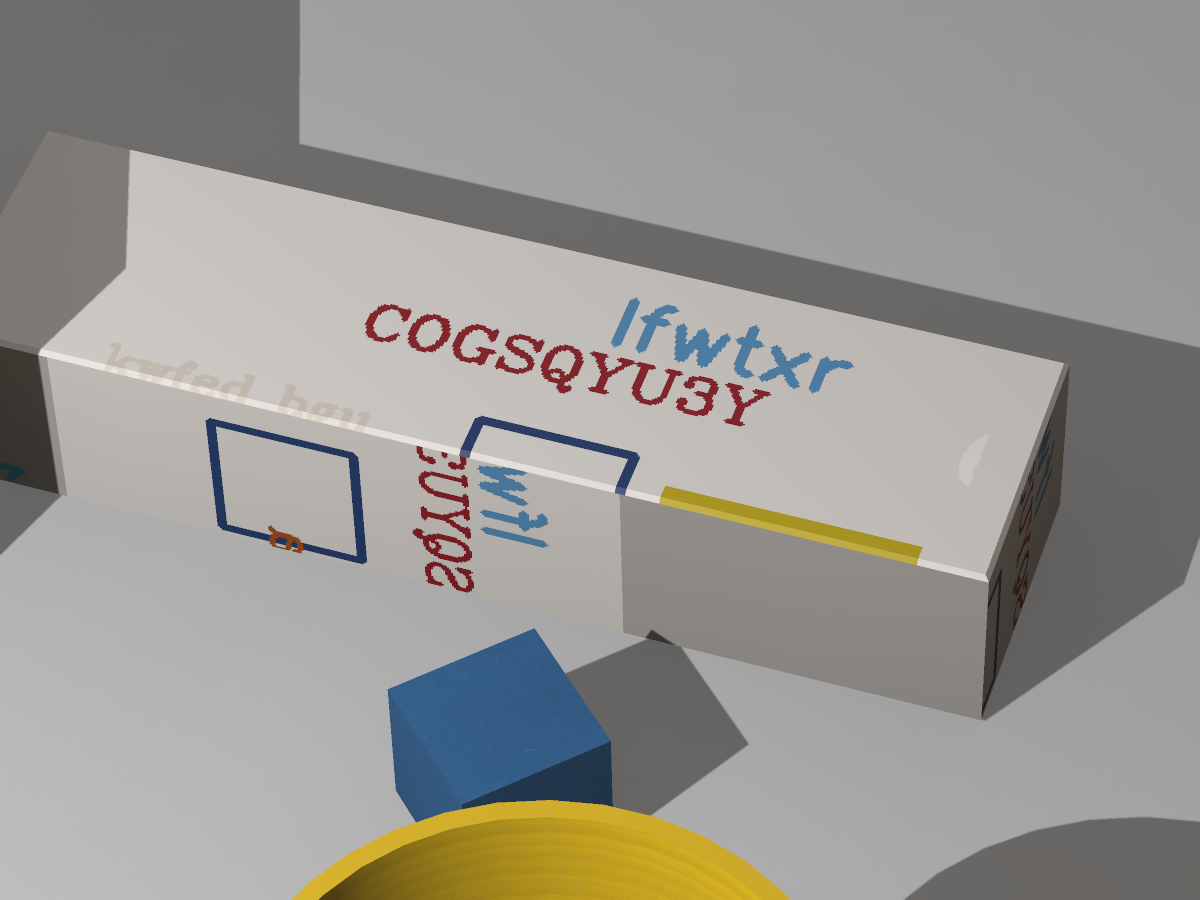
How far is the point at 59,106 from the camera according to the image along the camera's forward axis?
3.130 feet

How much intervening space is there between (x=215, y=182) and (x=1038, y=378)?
14.6cm

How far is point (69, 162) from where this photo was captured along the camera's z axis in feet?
2.928

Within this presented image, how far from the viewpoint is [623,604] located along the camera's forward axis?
2.827 ft

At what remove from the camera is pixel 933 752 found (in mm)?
850

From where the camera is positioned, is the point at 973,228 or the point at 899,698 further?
the point at 973,228

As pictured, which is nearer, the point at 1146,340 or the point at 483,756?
the point at 483,756

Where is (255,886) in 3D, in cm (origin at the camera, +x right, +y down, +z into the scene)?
(-5.5, 7.0, 83.5)

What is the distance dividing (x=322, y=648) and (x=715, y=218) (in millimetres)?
119

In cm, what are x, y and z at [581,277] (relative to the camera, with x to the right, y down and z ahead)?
(-0.3, -2.9, 87.2)

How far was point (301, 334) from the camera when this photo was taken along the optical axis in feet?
2.836

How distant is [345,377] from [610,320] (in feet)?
0.149

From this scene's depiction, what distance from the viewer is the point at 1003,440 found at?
0.846 m

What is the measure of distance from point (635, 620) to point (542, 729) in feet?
0.157

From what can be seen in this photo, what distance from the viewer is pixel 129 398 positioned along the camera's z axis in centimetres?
86.4

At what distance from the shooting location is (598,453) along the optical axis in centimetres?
84.6

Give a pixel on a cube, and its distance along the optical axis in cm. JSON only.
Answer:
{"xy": [496, 733], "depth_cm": 82.1}

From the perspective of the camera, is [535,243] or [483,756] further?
[535,243]
